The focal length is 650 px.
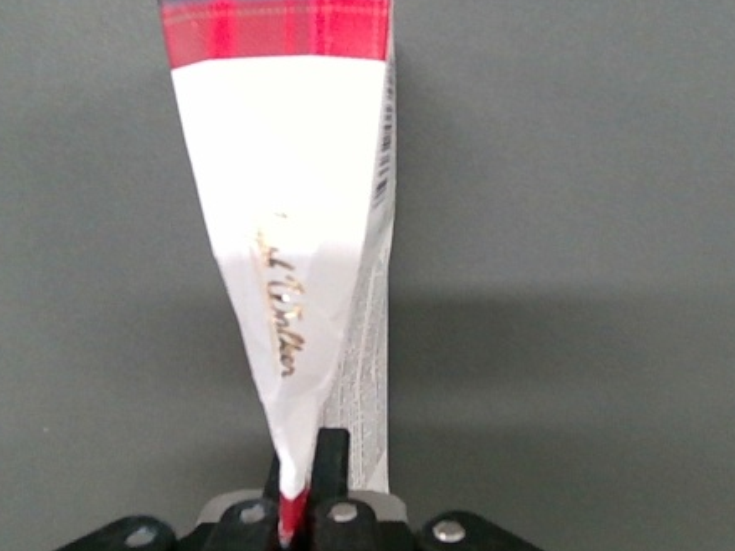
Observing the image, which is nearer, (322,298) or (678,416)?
(322,298)

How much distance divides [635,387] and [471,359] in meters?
0.062

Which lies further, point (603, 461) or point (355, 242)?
point (603, 461)

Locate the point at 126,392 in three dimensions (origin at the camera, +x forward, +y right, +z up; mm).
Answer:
(232, -86, -42)

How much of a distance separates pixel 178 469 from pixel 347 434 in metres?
0.109

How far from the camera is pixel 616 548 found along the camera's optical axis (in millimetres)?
255

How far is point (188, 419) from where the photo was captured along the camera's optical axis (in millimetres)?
236

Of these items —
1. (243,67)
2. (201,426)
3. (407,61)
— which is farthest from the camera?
(201,426)

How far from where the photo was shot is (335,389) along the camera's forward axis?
14.0 centimetres

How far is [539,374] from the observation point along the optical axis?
238 mm

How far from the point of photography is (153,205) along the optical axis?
219 mm

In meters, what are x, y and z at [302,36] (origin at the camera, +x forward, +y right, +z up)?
(0.115, -0.012, 0.043)

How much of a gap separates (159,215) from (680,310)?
0.187m

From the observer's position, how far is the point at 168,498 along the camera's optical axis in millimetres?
242

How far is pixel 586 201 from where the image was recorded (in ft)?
0.741

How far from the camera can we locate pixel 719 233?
0.756ft

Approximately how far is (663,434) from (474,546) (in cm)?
16.8

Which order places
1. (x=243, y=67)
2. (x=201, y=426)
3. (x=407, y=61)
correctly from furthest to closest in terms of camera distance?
(x=201, y=426) > (x=407, y=61) > (x=243, y=67)

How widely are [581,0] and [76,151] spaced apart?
176 mm

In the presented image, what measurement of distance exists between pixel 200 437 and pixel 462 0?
17.8 centimetres

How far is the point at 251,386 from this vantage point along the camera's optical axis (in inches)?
9.22

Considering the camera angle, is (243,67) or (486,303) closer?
(243,67)

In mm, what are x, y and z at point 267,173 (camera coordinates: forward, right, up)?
(120, -19, 19)
